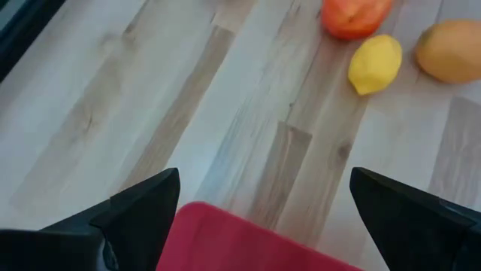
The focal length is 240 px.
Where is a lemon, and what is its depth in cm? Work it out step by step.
Location: (376, 59)
Opposite edges: (354, 85), (397, 42)
Apparent size = sqrt((397 - 354)^2 + (85 - 42)^2) = 61 px
True size ≈ 6.2 cm
Depth = focal length * true size / apparent size = 240 * 6.2 / 61 = 24.4 cm
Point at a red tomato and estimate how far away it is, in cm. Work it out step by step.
Location: (353, 17)
Opposite edges: (322, 19), (383, 19)
Apparent size = 383 - 322 = 61 px
True size ≈ 6.4 cm
Depth = focal length * true size / apparent size = 240 * 6.4 / 61 = 25.2 cm
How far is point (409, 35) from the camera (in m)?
0.304
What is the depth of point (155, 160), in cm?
26.5
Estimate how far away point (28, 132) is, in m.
0.273
